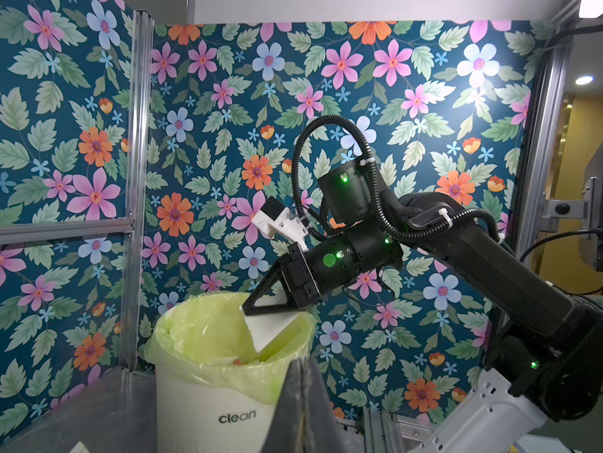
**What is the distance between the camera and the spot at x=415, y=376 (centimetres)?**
66.2 cm

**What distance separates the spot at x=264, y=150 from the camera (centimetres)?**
69.9 cm

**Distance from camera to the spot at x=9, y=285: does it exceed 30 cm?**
Yes

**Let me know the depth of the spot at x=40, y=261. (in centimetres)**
55.8 cm

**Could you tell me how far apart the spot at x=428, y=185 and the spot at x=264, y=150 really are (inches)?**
17.2 in

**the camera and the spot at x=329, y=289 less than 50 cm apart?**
Yes

